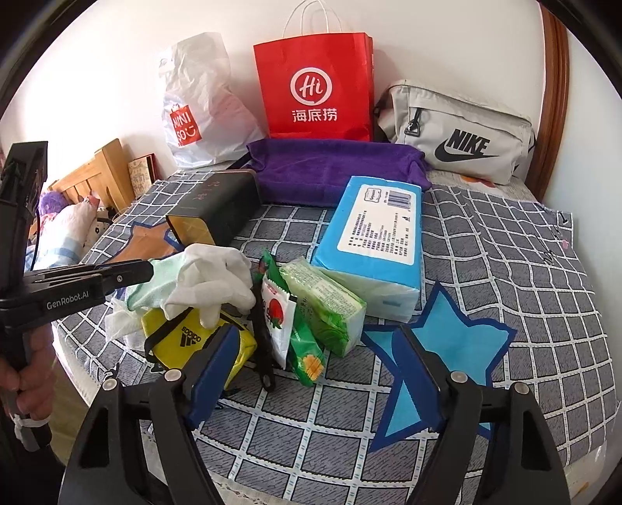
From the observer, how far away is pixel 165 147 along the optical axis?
66.6cm

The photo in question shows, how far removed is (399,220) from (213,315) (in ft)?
0.609

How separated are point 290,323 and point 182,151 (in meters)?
0.535

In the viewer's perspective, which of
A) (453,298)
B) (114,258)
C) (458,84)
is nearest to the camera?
(453,298)

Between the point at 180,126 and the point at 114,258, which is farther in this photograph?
the point at 180,126

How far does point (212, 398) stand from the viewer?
2.85 inches

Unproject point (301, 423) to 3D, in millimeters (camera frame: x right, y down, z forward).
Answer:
(-12, 120, 152)

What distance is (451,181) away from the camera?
38.5 centimetres

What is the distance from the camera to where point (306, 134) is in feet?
1.514

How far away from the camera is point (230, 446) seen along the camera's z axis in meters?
0.137

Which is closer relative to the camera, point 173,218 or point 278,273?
point 278,273

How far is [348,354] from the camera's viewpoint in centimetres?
18.6

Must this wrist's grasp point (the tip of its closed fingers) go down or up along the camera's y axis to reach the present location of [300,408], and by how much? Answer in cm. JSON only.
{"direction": "down", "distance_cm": 7.5}

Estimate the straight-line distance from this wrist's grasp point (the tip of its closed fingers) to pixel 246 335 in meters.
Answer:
0.081

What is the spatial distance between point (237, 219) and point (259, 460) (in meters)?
0.274

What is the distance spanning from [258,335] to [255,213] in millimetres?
205

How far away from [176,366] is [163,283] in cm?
8.1

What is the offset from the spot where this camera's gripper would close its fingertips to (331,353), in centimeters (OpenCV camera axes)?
(1.1, 3.7, 5.9)

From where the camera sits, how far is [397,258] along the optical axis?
0.604 feet

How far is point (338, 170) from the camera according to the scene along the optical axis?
407mm

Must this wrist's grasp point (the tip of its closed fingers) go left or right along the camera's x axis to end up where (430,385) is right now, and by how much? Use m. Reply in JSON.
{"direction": "right", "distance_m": 0.038}

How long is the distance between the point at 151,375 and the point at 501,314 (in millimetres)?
350

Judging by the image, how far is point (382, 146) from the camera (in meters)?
0.422

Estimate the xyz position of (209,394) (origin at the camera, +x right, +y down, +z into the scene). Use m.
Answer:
(-0.038, 0.047, 0.071)

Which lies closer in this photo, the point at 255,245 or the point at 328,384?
the point at 328,384

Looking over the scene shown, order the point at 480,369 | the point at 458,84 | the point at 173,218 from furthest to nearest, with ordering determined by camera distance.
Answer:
1. the point at 458,84
2. the point at 173,218
3. the point at 480,369

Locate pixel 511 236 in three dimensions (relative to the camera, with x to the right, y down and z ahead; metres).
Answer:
(0.297, -0.042, 0.274)
